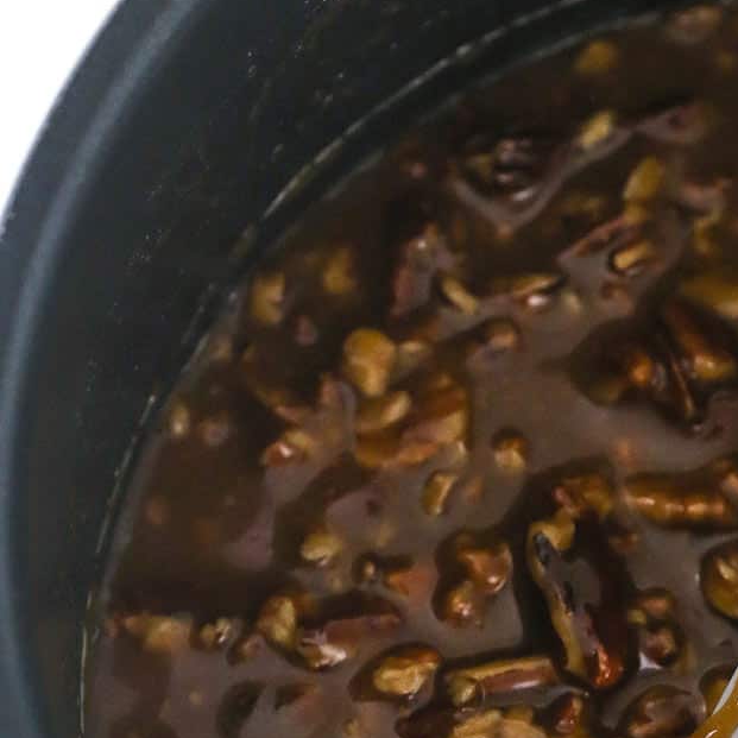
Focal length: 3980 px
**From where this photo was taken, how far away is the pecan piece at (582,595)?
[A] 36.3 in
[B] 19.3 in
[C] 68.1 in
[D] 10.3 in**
B

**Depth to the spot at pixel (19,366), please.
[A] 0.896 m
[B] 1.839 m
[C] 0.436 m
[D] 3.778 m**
C

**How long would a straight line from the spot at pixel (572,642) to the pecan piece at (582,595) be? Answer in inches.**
0.3 in.

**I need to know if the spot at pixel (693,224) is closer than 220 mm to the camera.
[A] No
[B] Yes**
A

